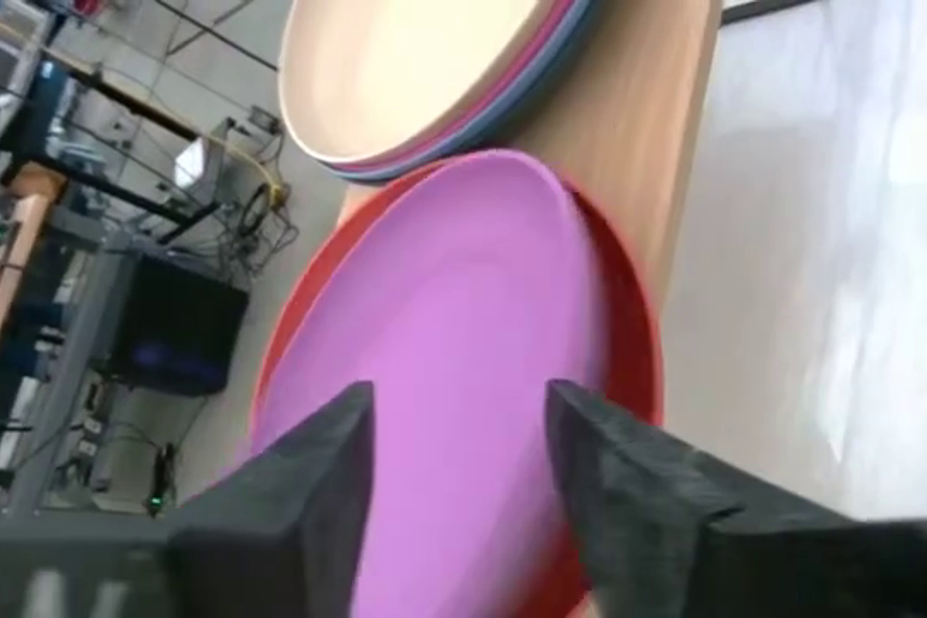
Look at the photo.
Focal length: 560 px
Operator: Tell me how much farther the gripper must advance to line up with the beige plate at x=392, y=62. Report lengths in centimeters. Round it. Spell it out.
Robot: twenty-three centimetres
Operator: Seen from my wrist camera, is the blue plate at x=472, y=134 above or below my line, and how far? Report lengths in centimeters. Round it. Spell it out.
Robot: up five centimetres
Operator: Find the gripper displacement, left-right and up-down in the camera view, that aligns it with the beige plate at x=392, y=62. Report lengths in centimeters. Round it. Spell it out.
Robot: left three centimetres, then up eight centimetres
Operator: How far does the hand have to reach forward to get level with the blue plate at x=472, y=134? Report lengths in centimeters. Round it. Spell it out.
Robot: fourteen centimetres
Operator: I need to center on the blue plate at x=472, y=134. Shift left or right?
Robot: right
